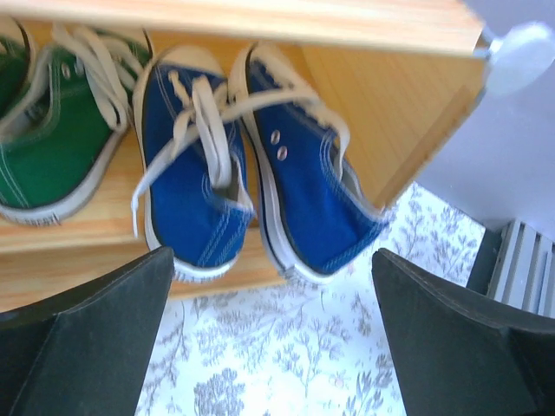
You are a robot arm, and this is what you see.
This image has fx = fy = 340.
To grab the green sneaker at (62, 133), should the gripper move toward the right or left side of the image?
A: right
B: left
B
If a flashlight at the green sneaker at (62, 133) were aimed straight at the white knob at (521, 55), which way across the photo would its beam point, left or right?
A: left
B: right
B
